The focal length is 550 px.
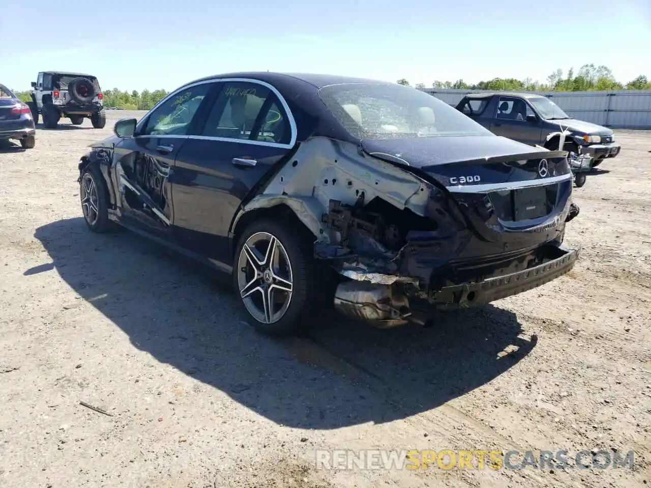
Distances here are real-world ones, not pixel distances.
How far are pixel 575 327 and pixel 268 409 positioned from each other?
2.40 meters

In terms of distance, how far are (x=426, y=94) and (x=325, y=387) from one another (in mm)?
2639

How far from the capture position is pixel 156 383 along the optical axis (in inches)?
126

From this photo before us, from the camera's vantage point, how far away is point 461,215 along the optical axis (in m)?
2.91

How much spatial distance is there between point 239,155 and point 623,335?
3.02 m

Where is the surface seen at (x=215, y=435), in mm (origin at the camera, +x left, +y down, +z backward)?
(548, 956, -2721)

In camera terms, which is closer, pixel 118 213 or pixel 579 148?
pixel 118 213

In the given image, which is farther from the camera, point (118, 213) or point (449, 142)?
point (118, 213)

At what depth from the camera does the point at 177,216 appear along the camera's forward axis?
4.60m

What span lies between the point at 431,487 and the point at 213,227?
2548 millimetres

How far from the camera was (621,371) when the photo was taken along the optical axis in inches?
133

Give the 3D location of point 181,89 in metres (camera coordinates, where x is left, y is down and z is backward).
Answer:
(1.31, -1.41, -4.96)

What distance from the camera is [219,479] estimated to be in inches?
95.0

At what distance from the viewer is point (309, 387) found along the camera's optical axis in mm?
3176

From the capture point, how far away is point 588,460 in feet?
8.39

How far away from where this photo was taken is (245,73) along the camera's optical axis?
4.36 m

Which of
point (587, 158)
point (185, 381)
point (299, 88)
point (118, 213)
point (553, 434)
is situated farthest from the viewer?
point (587, 158)

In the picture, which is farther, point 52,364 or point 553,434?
point 52,364

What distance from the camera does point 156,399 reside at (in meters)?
3.03

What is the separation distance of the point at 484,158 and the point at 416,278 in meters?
0.82

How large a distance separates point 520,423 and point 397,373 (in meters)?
0.77

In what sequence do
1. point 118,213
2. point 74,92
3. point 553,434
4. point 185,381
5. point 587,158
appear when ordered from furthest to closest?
point 74,92, point 587,158, point 118,213, point 185,381, point 553,434

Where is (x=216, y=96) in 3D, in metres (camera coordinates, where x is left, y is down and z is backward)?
(0.89, -1.21, -4.49)
